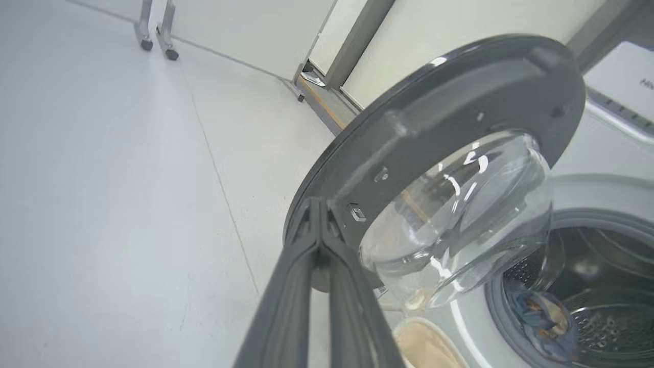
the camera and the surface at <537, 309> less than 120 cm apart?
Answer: yes
